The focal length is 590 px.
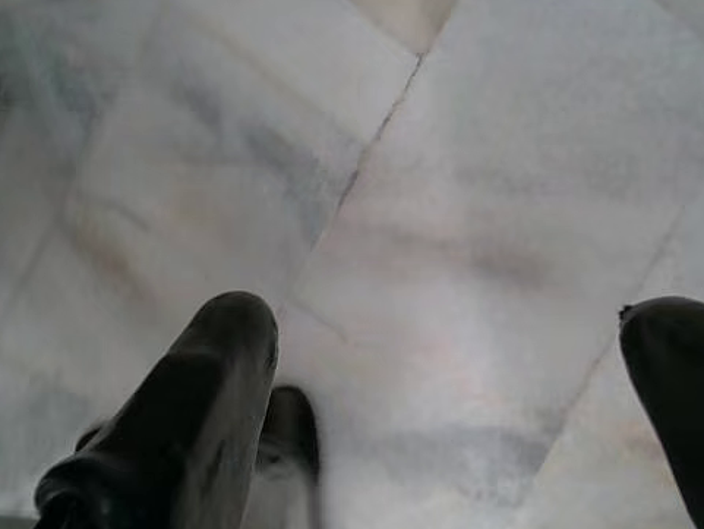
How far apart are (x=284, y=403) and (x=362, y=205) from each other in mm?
216

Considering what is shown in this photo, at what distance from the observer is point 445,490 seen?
602mm

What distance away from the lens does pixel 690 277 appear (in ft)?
1.930

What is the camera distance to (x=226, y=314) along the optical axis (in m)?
0.093

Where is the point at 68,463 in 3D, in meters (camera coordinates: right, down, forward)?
(-0.030, 0.021, 0.062)

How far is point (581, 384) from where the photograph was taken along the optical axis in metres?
0.592

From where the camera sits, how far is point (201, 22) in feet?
2.050

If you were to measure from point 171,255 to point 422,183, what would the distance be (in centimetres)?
27.2

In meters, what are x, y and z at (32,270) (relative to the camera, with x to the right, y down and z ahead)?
(-0.340, 0.006, 0.626)

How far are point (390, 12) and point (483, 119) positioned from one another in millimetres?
149

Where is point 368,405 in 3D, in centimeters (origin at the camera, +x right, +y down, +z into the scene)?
(1.7, 14.5, 60.5)

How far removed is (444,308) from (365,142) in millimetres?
190

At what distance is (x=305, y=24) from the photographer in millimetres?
618

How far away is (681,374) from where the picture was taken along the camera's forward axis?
0.083m

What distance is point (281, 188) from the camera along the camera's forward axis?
61.4 centimetres

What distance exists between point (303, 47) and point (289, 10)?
43mm

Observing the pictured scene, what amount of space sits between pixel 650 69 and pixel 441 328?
342 mm

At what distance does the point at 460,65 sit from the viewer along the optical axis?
60.7 cm
